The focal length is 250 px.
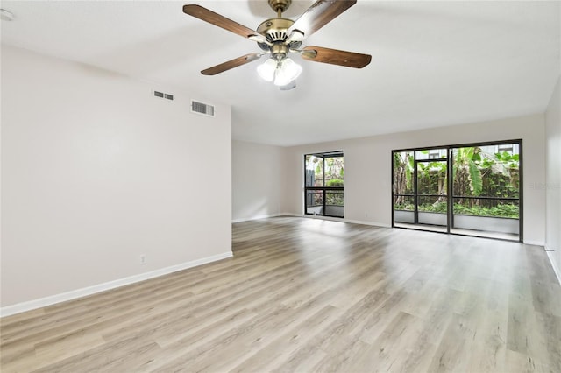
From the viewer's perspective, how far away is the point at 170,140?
3438mm

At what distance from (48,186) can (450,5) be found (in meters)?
3.97

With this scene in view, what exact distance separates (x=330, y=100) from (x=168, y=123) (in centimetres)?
245

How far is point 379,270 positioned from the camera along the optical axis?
3.53 meters

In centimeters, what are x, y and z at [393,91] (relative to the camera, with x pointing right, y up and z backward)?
(162, 137, -355)

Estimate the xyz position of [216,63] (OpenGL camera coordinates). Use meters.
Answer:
(-0.70, 1.36, -2.71)

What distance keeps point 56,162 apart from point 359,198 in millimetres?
6751

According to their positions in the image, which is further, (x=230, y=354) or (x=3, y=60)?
(x=3, y=60)

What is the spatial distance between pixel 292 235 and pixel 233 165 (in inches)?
123

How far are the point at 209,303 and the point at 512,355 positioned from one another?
2569 millimetres

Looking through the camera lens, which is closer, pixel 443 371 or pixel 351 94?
pixel 443 371

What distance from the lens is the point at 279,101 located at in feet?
13.0

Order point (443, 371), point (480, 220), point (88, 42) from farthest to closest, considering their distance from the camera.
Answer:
1. point (480, 220)
2. point (88, 42)
3. point (443, 371)

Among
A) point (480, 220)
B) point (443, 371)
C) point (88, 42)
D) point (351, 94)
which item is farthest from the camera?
point (480, 220)

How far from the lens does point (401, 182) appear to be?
6867mm

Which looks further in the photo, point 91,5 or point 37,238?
point 37,238

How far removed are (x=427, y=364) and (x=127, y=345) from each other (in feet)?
7.31

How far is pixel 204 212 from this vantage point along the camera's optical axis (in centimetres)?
384

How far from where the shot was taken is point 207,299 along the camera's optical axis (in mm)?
2695

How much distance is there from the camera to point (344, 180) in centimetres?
770

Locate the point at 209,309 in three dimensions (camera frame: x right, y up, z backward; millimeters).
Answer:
(-708, -1236, -2473)

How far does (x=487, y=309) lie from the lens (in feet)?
8.04

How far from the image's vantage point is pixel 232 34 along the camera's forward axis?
2180mm
